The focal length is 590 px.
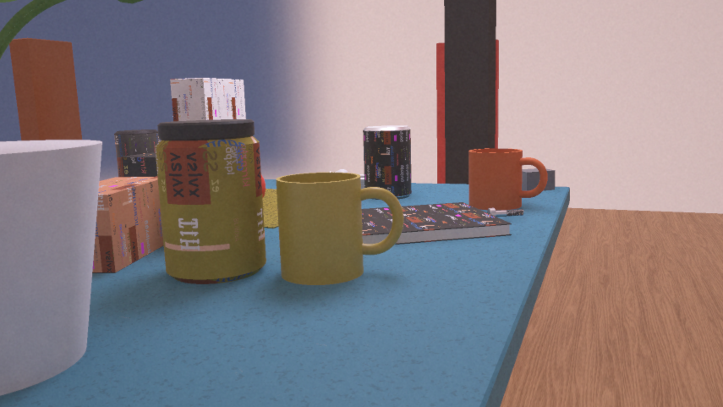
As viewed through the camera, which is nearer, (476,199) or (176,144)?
(176,144)

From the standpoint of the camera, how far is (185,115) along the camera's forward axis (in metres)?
0.957

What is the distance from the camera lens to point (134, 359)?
36.2 centimetres

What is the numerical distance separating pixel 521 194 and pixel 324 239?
402 millimetres

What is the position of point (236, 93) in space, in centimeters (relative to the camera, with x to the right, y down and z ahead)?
(-22.0, -19.4, 104.6)

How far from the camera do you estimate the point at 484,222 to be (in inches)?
26.06

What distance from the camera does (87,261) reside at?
35.7 centimetres

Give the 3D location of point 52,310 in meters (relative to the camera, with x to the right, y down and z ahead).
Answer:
(-0.172, 0.060, 0.332)

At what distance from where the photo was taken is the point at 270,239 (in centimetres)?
67.1

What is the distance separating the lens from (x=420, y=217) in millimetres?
701

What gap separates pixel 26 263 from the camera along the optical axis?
313 millimetres

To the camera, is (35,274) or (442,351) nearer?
(35,274)

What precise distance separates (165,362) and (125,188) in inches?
10.58

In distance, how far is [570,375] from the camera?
2.049 meters

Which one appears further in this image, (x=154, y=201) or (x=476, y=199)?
(x=476, y=199)

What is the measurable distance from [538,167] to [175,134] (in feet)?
1.601

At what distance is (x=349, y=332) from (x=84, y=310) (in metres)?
0.165

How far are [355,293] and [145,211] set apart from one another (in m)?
0.265

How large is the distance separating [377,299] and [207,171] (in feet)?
0.569

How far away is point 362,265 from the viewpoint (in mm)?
523

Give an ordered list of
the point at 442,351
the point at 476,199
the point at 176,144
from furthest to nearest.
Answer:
1. the point at 476,199
2. the point at 176,144
3. the point at 442,351

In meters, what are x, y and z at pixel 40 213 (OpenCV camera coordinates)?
(-0.168, 0.005, 0.313)

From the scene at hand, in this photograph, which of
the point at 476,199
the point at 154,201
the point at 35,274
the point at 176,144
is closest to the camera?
the point at 35,274
